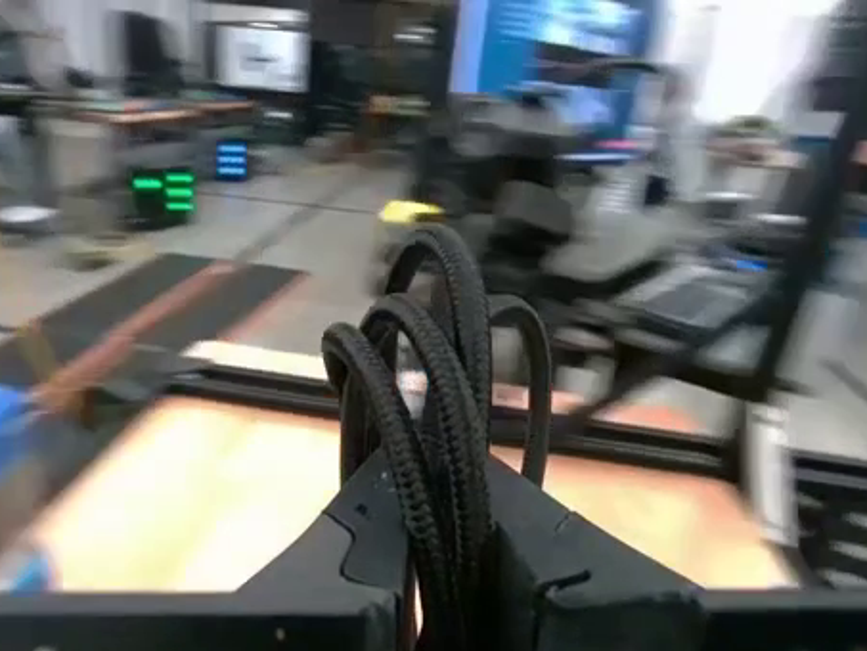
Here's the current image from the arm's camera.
Question: Could you tell me how far to the left or right the black coil at pixel (429, 502) is from the fingers? Reply in plain English.
Answer: 0.3 cm to the left, approximately.

